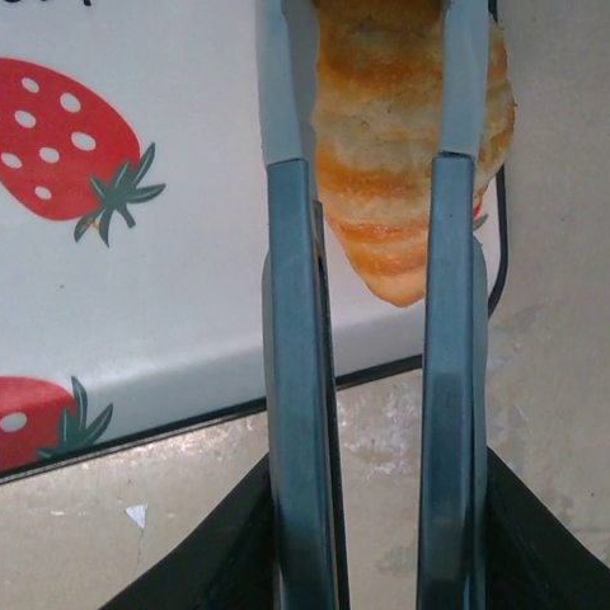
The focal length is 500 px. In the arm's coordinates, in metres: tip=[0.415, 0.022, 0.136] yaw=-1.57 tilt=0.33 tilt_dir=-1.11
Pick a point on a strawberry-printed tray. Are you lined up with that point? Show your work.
Strawberry-printed tray: pixel (115, 183)
Going straight down, the gripper lands at: (379, 471)
Error right in the image ≈ -0.061 m
Error up in the image ≈ 0.045 m
Image right, in the arm's axes = (cos(yaw), sin(yaw)) = (cos(-1.57), sin(-1.57)) = (0.001, -1.000)
Image up, in the arm's axes = (-sin(yaw), cos(yaw)) = (1.000, 0.001)
Move = error right · image right + error up · image up = -0.061 · (0.001, -1.000) + 0.045 · (1.000, 0.001) = (0.045, 0.061) m
New position = tip + move = (0.415, 0.022) + (0.045, 0.061) = (0.460, 0.083) m
Length of the move = √(0.045² + 0.061²) = 0.076 m
Lined up (within 0.02 m)? 0.076 ≥ 0.02, so no
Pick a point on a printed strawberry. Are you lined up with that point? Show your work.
Printed strawberry: pixel (56, 145)
Going straight down, the gripper lands at: (379, 471)
Error right in the image ≈ -0.077 m
Error up in the image ≈ 0.059 m
Image right, in the arm's axes = (cos(yaw), sin(yaw)) = (cos(-1.57), sin(-1.57)) = (0.001, -1.000)
Image up, in the arm's axes = (-sin(yaw), cos(yaw)) = (1.000, 0.001)
Move = error right · image right + error up · image up = -0.077 · (0.001, -1.000) + 0.059 · (1.000, 0.001) = (0.059, 0.077) m
New position = tip + move = (0.415, 0.022) + (0.059, 0.077) = (0.474, 0.099) m
Length of the move = √(0.059² + 0.077²) = 0.097 m
Lined up (within 0.02 m)? 0.097 ≥ 0.02, so no
